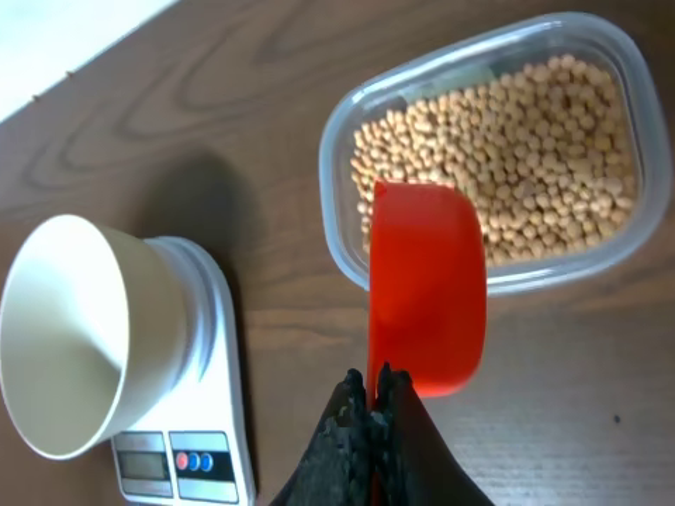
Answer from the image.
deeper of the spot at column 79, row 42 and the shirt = Not in view
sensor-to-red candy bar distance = Not found
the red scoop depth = 4in
